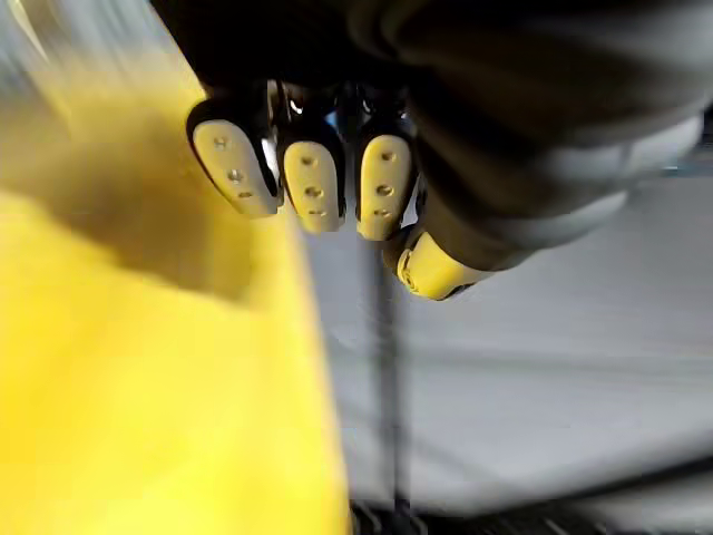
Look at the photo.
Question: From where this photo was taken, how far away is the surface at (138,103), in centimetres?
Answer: 10.3 centimetres or so.

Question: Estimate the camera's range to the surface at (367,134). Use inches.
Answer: Estimated at 3.3 inches.

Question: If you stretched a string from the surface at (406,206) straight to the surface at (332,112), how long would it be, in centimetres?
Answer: My estimate is 3.7 centimetres.

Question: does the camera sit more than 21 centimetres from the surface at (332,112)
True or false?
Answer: false

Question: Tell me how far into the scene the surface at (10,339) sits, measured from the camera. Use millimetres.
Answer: Close to 65 millimetres.

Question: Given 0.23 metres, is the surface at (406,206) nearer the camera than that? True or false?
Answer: true

